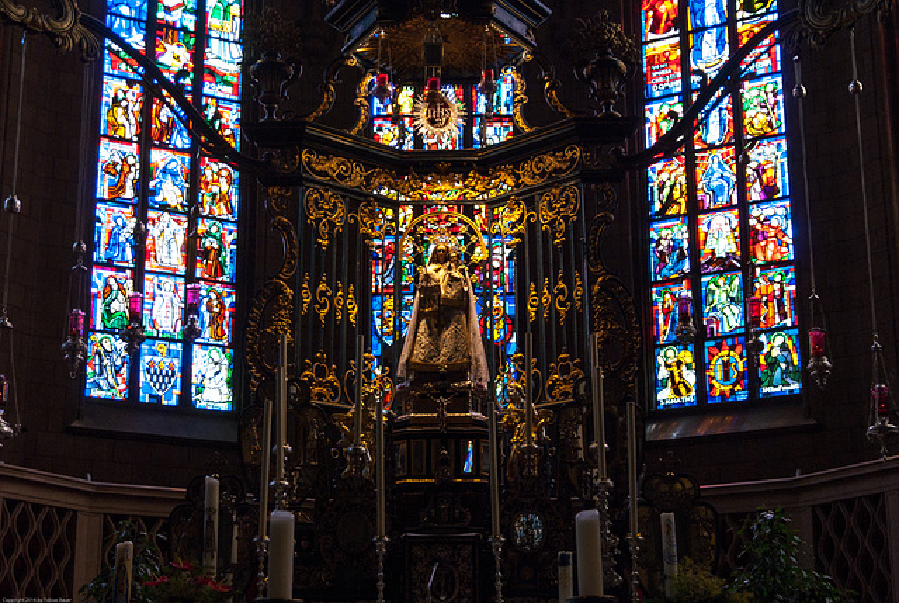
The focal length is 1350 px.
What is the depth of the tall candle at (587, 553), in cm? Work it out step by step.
Edges: (586, 509), (590, 596)
True size ≈ 33.8 cm
Apparent size = √((590 − 586)² + (596 − 509)²) = 87 px
Depth = focal length × true size ÷ apparent size = 1350 × 33.8 ÷ 87 = 524.5 cm
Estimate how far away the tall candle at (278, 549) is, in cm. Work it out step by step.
Edges: (282, 510), (280, 599)
True size ≈ 34.3 cm
Apparent size = √((282 − 280)² + (599 − 510)²) = 89 px
Depth = focal length × true size ÷ apparent size = 1350 × 34.3 ÷ 89 = 520.3 cm
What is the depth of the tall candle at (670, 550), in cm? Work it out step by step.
Edges: (667, 512), (672, 599)
True size ≈ 39.5 cm
Apparent size = √((672 − 667)² + (599 − 512)²) = 87 px
Depth = focal length × true size ÷ apparent size = 1350 × 39.5 ÷ 87 = 612.9 cm
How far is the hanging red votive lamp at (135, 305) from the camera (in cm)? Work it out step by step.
Edges: (136, 291), (136, 322)
True size ≈ 24.2 cm
Apparent size = 322 − 291 = 31 px
Depth = focal length × true size ÷ apparent size = 1350 × 24.2 ÷ 31 = 1053.9 cm
